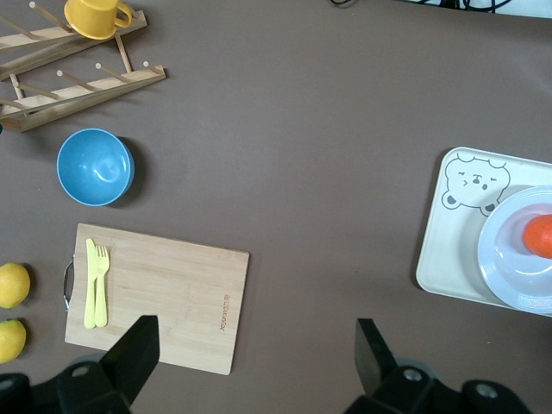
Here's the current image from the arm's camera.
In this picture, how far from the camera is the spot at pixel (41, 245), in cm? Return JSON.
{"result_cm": 64.9}

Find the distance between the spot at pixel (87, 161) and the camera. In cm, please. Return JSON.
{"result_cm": 60.9}

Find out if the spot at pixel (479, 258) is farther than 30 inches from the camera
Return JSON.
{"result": false}

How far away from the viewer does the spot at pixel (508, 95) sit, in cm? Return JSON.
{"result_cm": 58.4}

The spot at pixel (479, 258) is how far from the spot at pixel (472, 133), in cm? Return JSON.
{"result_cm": 22.4}

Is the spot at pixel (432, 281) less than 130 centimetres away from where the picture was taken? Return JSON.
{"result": true}

